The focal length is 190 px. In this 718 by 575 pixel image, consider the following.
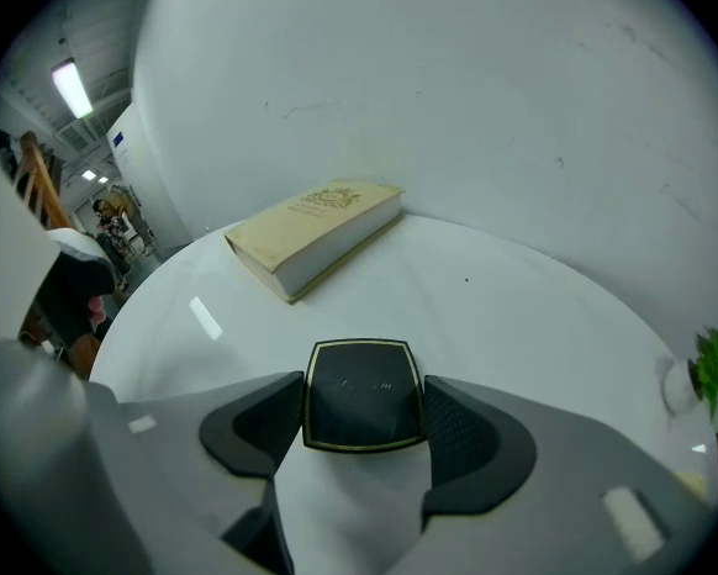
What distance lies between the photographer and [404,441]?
0.075 meters

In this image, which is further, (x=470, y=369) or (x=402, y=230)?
(x=402, y=230)

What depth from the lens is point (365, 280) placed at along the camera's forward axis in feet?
0.648

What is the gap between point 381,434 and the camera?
0.076 meters

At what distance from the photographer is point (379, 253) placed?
0.227 meters

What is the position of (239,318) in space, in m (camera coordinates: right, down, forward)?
(-0.127, 0.033, 0.180)

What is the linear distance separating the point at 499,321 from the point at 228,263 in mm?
354

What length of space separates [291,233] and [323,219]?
0.041m

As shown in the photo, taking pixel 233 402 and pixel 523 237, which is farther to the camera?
pixel 523 237

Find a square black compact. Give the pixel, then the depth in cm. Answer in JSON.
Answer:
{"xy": [364, 394], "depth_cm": 8.7}

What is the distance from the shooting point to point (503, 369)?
0.115 metres

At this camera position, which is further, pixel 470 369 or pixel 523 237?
pixel 523 237

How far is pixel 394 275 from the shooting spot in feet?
0.649

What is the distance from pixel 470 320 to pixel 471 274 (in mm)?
62

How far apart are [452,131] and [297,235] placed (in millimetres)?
228

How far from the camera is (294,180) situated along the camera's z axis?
388 millimetres

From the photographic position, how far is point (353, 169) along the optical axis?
11.56 inches

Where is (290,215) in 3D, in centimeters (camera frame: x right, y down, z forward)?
(-8.9, -9.3, 22.7)
